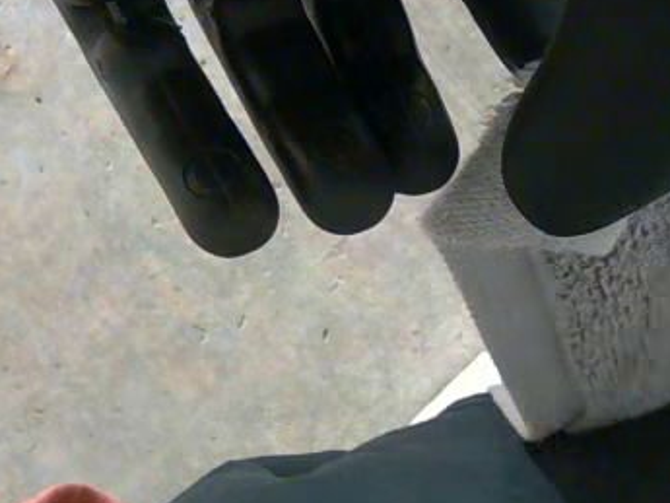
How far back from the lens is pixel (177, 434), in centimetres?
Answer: 60.3 centimetres
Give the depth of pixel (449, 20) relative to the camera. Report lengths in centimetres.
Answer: 61.6 centimetres
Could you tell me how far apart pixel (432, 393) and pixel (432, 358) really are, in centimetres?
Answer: 2.8 centimetres
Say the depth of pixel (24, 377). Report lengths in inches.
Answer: 23.4 inches
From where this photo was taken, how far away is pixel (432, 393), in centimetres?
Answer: 61.6 centimetres
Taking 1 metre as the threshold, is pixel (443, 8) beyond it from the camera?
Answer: No
